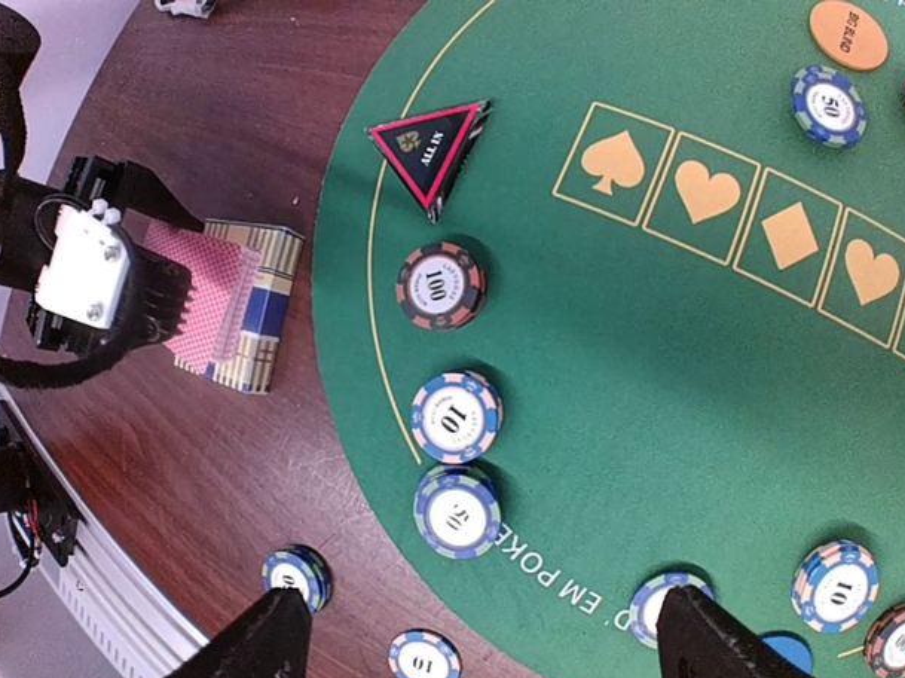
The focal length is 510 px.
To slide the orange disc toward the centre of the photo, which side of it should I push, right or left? Right
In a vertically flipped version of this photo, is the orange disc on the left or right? Right
